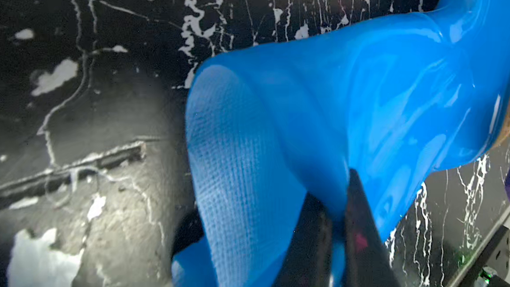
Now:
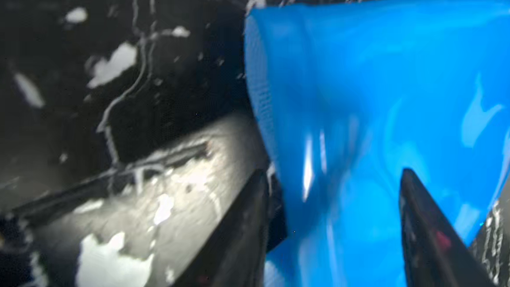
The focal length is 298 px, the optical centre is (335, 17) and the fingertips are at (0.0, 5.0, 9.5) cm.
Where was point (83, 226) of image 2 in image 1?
[18, 221]
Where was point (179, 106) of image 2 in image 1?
[115, 113]
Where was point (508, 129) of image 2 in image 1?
[431, 130]
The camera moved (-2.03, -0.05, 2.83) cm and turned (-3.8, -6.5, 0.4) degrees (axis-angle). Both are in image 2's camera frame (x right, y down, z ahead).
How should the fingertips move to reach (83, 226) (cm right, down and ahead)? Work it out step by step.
Match in image 1: (18, 221)
Lens distortion: small
Corrected for the turn = (18, 221) rotated by (3.8, 6.5, -0.4) degrees = (94, 177)
Disparity in y = 177 − 226 = -49 px
Pixels from centre = 177 − 17 = 160 px
Depth = (focal length × move down − pixels from centre × move ahead) ÷ disparity = (298 × (-0.05) − 160 × 2.83) ÷ (-49) = (-14.9 − 452.8) ÷ (-49) = -467.7 ÷ (-49) = 9.5 cm
Right of the camera ≈ -8.1 cm
Down from the camera ≈ 6.3 cm
Offset = (right, down, depth) − fingertips = (-8.1, 6.3, 9.5) − (0.0, 5.0, 9.5) = (-8.1, 1.3, 0.0) cm
Would the fingertips close on that exact spot? no
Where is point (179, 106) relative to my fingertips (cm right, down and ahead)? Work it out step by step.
Match in image 1: (115, 113)
Lens distortion: small
Corrected for the turn = (115, 113) rotated by (3.8, 6.5, -0.4) degrees = (167, 87)
Disparity in y = 87 − 106 = -19 px
Pixels from centre = 87 − 17 = 70 px
Depth = (focal length × move down − pixels from centre × move ahead) ÷ disparity = (298 × (-0.05) − 70 × 2.83) ÷ (-19) = (-14.9 − 198.1) ÷ (-19) = -213 ÷ (-19) = 11.2 cm
Right of the camera ≈ -5.9 cm
Down from the camera ≈ 3.1 cm
Offset = (right, down, depth) − fingertips = (-5.9, 3.1, 11.2) − (0.0, 5.0, 9.5) = (-5.9, -1.9, 1.7) cm
Would the fingertips close on that exact spot? no
